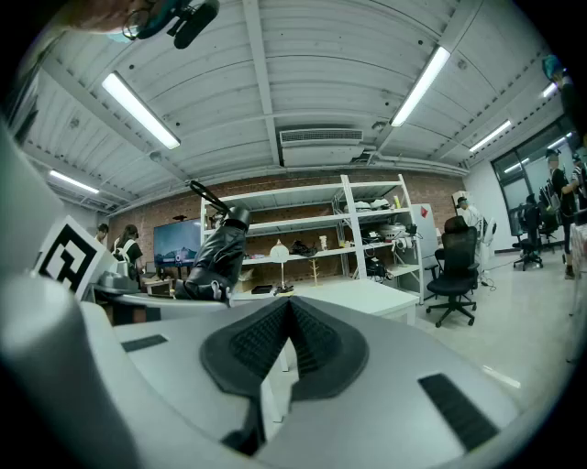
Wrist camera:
> Work out how far the wall screen at (177, 245) is from the camera's viewpoint. I need it in m.
1.74
> Work out how far the spot at (230, 192) is from the camera's viewpoint. I need it in m.
2.36
> Work out how far the spot at (416, 254) is from the camera's viewpoint. I need it in m.
1.56
> Work out how far the spot at (394, 276) is from the camera's viewpoint. I need it in m.
1.48
> Work out how far the spot at (396, 158) is from the camera's viewpoint. I need it in m.
2.04
> Work out how far the spot at (378, 147) is from the camera's viewpoint. I need it in m.
2.02
> how far past the spot at (236, 292) is the spot at (348, 267), depth-wise
I need it in m.
0.48
